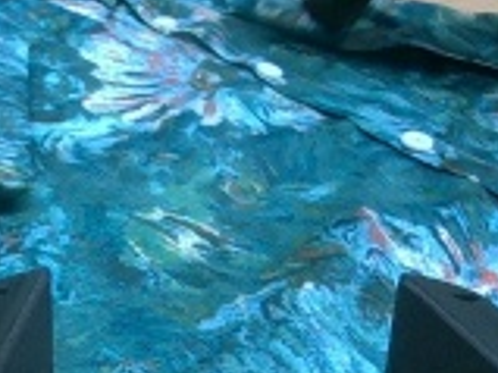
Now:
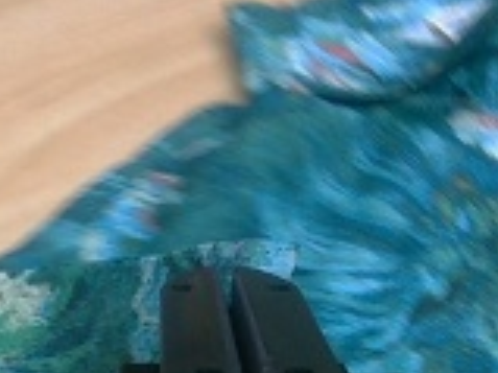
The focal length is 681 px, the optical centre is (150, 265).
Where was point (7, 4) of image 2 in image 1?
out of view
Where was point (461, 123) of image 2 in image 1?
out of view
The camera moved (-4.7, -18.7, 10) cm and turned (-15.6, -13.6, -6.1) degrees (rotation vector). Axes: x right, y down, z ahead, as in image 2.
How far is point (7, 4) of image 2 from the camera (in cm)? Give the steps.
In image 1: out of view, so can't triangulate
Estimated depth ≈ 24.3 cm
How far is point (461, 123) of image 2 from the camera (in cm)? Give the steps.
In image 1: out of view, so can't triangulate
Estimated depth ≈ 20.2 cm
